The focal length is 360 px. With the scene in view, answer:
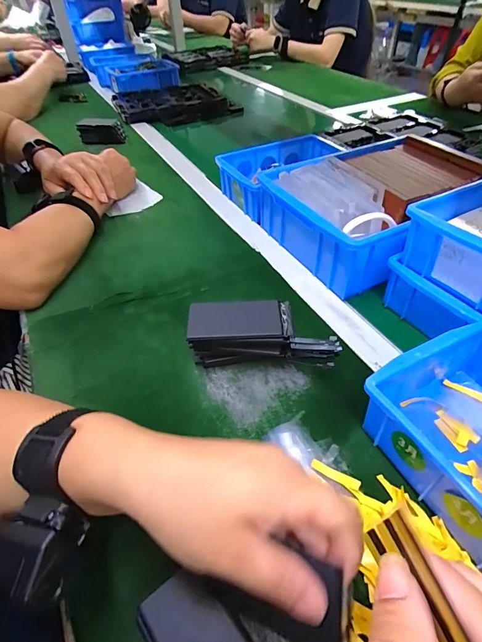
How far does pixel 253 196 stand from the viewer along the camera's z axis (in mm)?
518

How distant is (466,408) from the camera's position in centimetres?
30.5

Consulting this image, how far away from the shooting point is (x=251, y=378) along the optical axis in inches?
13.48

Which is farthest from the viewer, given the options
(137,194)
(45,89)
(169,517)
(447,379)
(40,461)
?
(45,89)

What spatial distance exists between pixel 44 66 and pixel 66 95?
0.089m

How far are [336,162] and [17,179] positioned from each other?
21.19 inches

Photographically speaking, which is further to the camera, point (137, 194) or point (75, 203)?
point (137, 194)

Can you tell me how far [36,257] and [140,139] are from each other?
0.556 metres

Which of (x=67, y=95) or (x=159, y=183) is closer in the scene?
(x=159, y=183)

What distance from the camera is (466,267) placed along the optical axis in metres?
0.310

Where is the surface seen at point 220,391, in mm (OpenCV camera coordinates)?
(-19, 66, 333)

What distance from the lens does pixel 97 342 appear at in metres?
0.380

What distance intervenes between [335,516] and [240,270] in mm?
341

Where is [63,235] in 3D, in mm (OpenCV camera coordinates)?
(-217, -104, 435)

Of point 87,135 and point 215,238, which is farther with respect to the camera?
point 87,135

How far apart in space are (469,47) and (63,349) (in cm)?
119.1

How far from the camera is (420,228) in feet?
1.085

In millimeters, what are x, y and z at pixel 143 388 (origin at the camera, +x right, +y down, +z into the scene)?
(-94, 65, 342)

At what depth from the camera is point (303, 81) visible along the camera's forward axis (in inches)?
48.84

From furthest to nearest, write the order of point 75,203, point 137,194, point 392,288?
1. point 137,194
2. point 75,203
3. point 392,288

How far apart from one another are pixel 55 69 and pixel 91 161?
2.498 ft

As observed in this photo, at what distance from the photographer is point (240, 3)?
215.2 centimetres

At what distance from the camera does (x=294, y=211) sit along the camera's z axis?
0.421m
